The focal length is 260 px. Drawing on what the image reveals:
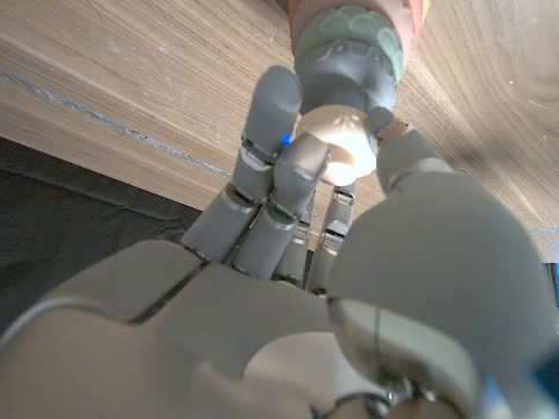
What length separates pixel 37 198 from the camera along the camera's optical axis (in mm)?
550

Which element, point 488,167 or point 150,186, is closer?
point 488,167

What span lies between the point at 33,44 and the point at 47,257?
0.380 metres

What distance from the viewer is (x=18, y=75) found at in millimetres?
359

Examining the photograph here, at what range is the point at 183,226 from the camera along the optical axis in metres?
0.678

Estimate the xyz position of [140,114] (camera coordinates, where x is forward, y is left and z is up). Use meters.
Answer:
(0.375, 0.181, 0.116)

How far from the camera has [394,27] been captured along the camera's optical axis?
5.01 inches

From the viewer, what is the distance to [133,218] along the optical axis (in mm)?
624

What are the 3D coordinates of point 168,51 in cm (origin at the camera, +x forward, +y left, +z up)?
(26.7, 10.3, 13.8)

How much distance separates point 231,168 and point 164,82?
0.553 feet

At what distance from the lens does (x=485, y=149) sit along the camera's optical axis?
274 mm

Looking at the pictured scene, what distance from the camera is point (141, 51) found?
10.84 inches

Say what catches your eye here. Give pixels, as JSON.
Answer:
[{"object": "small cream disc", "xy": [333, 154]}]

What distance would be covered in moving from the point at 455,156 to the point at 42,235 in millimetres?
707

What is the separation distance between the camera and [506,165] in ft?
0.944

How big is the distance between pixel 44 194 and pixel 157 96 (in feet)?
1.281

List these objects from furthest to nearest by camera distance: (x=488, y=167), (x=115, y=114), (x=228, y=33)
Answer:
(x=115, y=114)
(x=488, y=167)
(x=228, y=33)

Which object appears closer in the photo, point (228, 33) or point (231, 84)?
point (228, 33)
